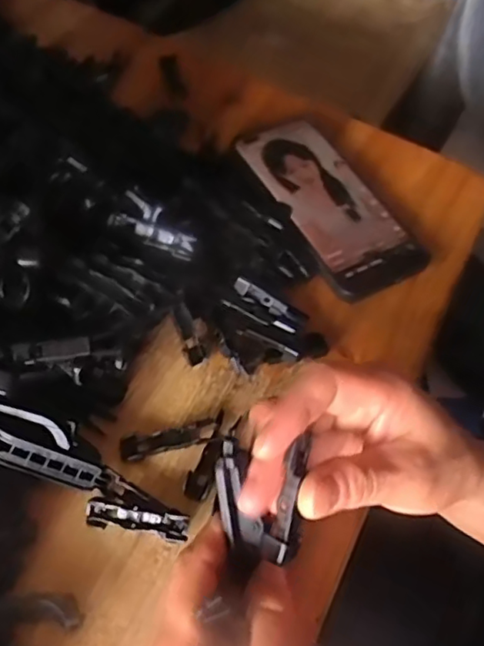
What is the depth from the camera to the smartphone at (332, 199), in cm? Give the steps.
Opposite edges: (274, 126), (392, 285)
Actual span across the line of sight: about 14.6 cm
Span in the image = sqrt((392 - 274)^2 + (285 - 126)^2) = 198 px
Focal length: about 590 px
Distance from the camera = focal length * actual span / span in the image = 590 * 14.6 / 198 = 43.5 cm
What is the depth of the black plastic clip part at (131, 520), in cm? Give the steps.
Opposite edges: (86, 509), (188, 530)
Actual span across the line of sight: about 5.5 cm
Span in the image = sqrt((188 - 86)^2 + (530 - 509)^2) = 104 px
Distance from the camera = focal length * actual span / span in the image = 590 * 5.5 / 104 = 31.2 cm
